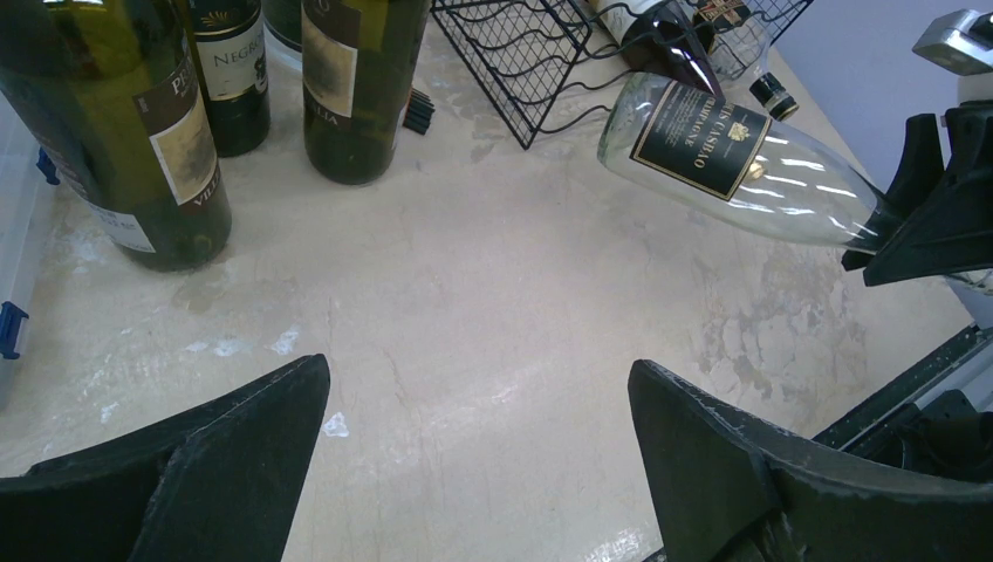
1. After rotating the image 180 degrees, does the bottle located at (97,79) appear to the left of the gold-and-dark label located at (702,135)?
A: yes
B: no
B
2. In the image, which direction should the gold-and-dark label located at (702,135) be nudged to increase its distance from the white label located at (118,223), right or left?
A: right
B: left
A
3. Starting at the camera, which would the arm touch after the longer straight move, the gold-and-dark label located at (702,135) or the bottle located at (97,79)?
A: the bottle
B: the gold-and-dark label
B
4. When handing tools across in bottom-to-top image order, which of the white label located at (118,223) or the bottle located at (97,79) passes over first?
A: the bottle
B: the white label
B
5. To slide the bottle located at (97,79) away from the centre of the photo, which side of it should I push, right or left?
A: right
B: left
A
